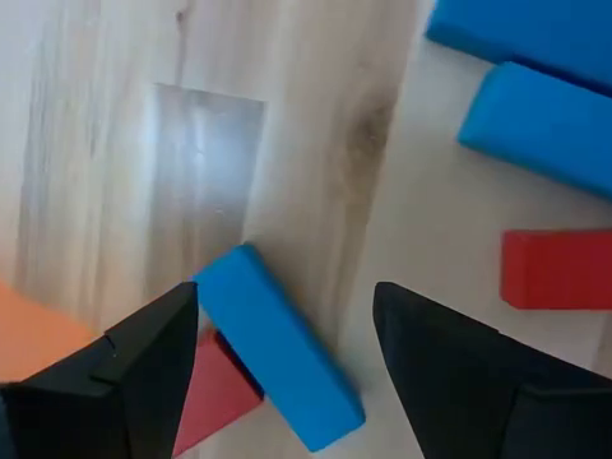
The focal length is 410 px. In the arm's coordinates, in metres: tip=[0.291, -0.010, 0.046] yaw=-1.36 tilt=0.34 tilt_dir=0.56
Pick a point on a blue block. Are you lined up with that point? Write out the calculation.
Blue block: pixel (276, 351)
Spot straight below the gripper: (289, 281)
Error right in the image ≈ -0.004 m
Error up in the image ≈ -0.023 m
Image right, in the arm's axes = (cos(yaw), sin(yaw)) = (cos(-1.36), sin(-1.36)) = (0.209, -0.978)
Image up, in the arm's axes = (-sin(yaw), cos(yaw)) = (0.978, 0.209)
Move = error right × image right + error up × image up = -0.004 × (0.209, -0.978) + (-0.023) × (0.978, 0.209) = (-0.023, -0.001) m
Goal = tip + move = (0.291, -0.010) + (-0.023, -0.001) = (0.268, -0.011) m
Distance to move = √((-0.023)² + (-0.001)²) = 0.023 m
Lined up (within 0.02 m)? 0.023 ≥ 0.02, so no
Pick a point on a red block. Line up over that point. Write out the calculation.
Red block: pixel (218, 388)
Spot straight below the gripper: (289, 281)
Error right in the image ≈ -0.024 m
Error up in the image ≈ -0.037 m
Image right, in the arm's axes = (cos(yaw), sin(yaw)) = (cos(-1.36), sin(-1.36)) = (0.209, -0.978)
Image up, in the arm's axes = (-sin(yaw), cos(yaw)) = (0.978, 0.209)
Move = error right × image right + error up × image up = -0.024 × (0.209, -0.978) + (-0.037) × (0.978, 0.209) = (-0.041, 0.016) m
Goal = tip + move = (0.291, -0.010) + (-0.041, 0.016) = (0.250, 0.006) m
Distance to move = √((-0.041)² + 0.016²) = 0.044 m
Lined up before moving (within 0.02 m)? 0.044 ≥ 0.02, so no
